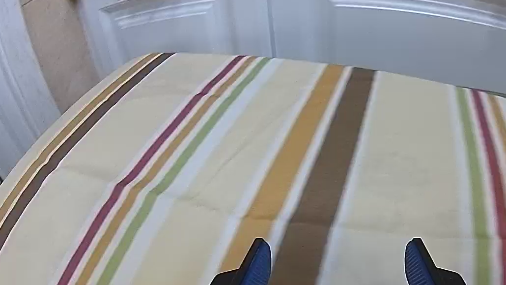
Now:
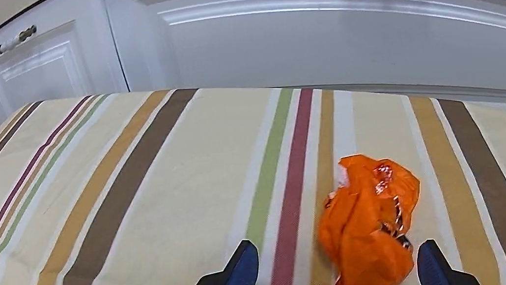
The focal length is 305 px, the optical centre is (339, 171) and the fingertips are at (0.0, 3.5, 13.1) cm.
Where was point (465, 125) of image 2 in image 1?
out of view
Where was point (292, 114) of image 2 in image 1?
[471, 109]
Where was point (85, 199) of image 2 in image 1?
[288, 152]
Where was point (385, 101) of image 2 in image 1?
out of view
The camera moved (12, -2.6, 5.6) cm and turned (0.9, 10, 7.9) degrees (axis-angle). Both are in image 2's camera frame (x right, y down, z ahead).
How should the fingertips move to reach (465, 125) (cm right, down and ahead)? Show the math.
Same point in image 1: out of view, so can't triangulate
Estimated depth ~ 26.9 cm
Right of the camera ~ 11.9 cm
Down from the camera ~ -4.3 cm
From the fingertips = (right, down, depth) - fingertips = (11.9, -4.3, 26.9) - (0.0, 3.5, 13.1) = (11.9, -7.8, 13.8) cm
Is that point where the fingertips would close? no
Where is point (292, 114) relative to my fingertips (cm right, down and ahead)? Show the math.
Same point in image 1: (471, 109)
Lens distortion: too large to triangulate
Estimated depth ~ 26.7 cm
Right of the camera ~ -4.3 cm
Down from the camera ~ -5.0 cm
From the fingertips = (right, down, depth) - fingertips = (-4.3, -5.0, 26.7) - (0.0, 3.5, 13.1) = (-4.3, -8.5, 13.6) cm
Is that point where the fingertips would close? no
